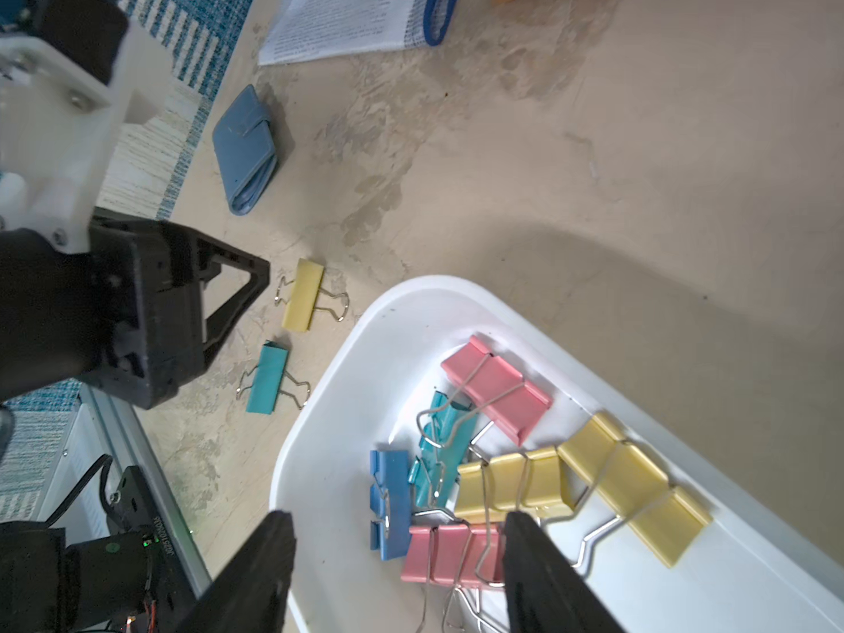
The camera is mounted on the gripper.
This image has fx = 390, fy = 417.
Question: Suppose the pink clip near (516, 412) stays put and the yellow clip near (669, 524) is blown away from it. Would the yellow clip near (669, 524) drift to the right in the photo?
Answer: yes

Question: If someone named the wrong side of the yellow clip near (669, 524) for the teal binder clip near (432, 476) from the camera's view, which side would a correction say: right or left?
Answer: left

